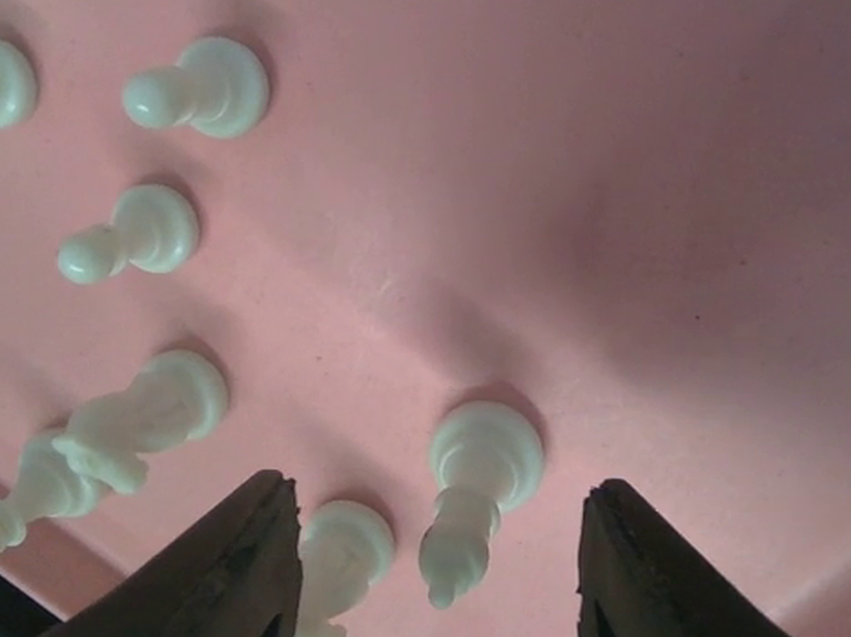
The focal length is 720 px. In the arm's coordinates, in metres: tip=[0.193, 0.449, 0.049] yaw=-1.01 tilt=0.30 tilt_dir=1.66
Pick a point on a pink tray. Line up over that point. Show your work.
Pink tray: pixel (638, 137)
Going straight down, the gripper lands at: (460, 483)
Error right in the image: about 0.020 m
Error up in the image: about 0.048 m
Image right, in the arm's axes = (cos(yaw), sin(yaw)) = (cos(-1.01), sin(-1.01)) = (0.532, -0.847)
Image up, in the arm's axes = (-sin(yaw), cos(yaw)) = (0.847, 0.532)
Move = error right * image right + error up * image up = 0.020 * (0.532, -0.847) + 0.048 * (0.847, 0.532) = (0.051, 0.009) m
Goal = tip + move = (0.193, 0.449) + (0.051, 0.009) = (0.244, 0.458) m
Length of the move = sqrt(0.051^2 + 0.009^2) = 0.052 m
Already lined up (within 0.02 m)? 0.052 >= 0.02, so no
